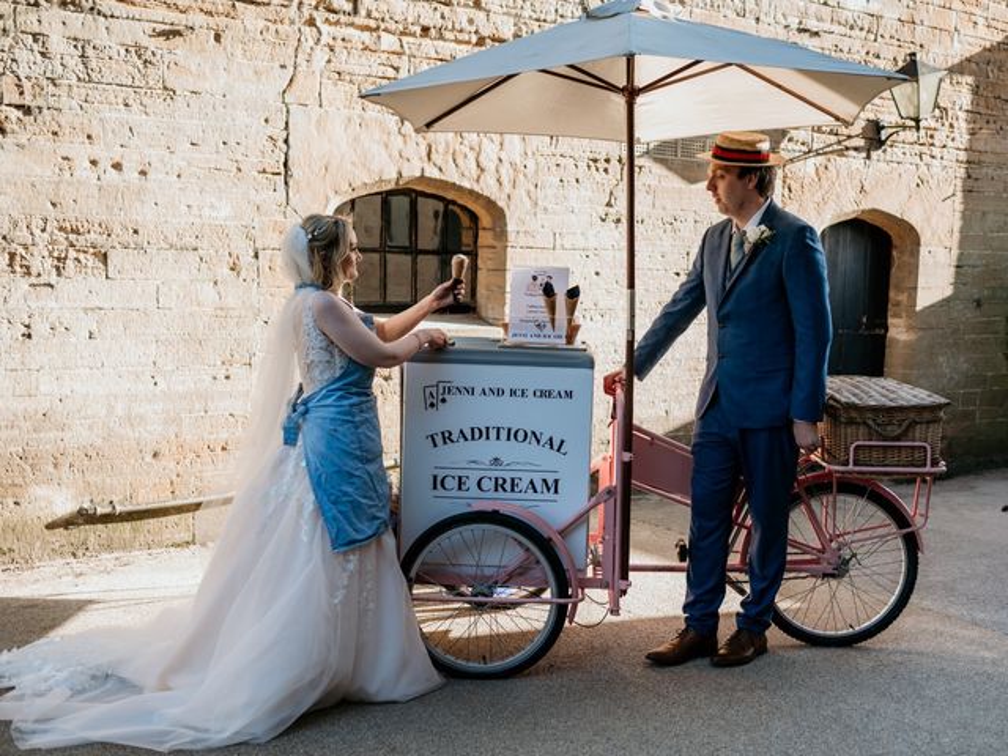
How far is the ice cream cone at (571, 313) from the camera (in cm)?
442.2
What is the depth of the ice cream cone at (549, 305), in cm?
440.2
